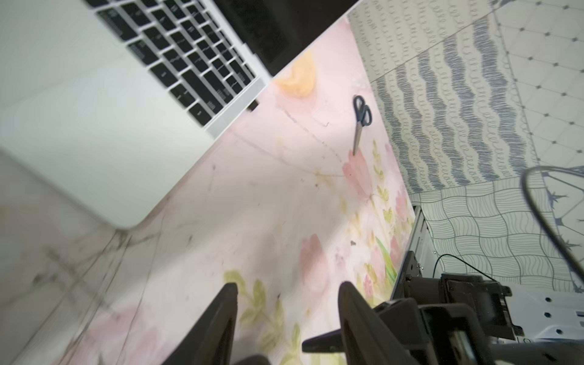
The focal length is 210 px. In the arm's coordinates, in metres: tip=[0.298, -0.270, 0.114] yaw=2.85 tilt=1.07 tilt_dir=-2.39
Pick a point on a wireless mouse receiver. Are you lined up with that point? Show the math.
Wireless mouse receiver: at (249, 103)
Spot straight below the gripper: (203, 283)
Offset right in the image ≈ 0.019 m
Offset up in the image ≈ 0.169 m
Image right, in the arm's axes = (cos(yaw), sin(yaw)) = (cos(2.85), sin(2.85)) = (-0.958, 0.287)
Image up, in the arm's axes = (-sin(yaw), cos(yaw)) = (-0.287, -0.958)
Move = offset right × image right + offset up × image up = 0.019 × (-0.958, 0.287) + 0.169 × (-0.287, -0.958) = (-0.067, -0.156) m
New position = tip + move = (0.298, -0.270) + (-0.067, -0.156) = (0.231, -0.426) m
Distance to move = √((-0.067)² + (-0.156)²) = 0.170 m
Lined up (within 0.02 m)? 0.170 ≥ 0.02, so no
